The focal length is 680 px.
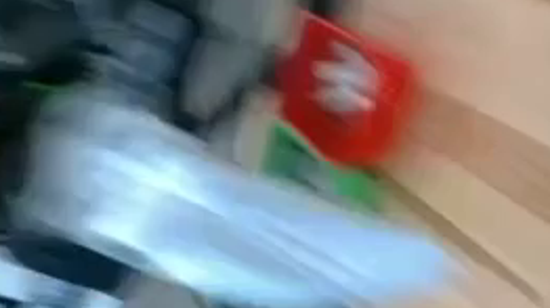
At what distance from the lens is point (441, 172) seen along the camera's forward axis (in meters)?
0.60

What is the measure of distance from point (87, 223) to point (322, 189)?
49.5 centimetres

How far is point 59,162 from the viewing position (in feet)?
0.80

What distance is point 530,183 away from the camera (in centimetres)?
51.4

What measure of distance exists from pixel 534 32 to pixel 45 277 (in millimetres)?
405

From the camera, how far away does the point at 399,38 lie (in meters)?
0.67

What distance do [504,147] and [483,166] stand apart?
0.080ft

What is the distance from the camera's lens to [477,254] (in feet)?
1.81

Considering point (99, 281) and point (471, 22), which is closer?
point (99, 281)

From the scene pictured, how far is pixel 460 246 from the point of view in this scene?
56.9 centimetres

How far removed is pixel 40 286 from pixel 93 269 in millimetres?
26

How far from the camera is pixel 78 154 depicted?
24.0cm

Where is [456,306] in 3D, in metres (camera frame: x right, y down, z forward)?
(0.143, 0.124, 0.563)

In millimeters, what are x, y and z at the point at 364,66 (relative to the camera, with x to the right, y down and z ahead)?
(83, -84, 691)

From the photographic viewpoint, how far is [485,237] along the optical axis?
0.54 metres

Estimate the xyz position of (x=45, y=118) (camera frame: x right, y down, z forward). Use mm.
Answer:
(-90, -14, 260)

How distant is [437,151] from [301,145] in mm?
164

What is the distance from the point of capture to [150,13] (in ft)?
1.04

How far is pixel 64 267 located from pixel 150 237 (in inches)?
2.61
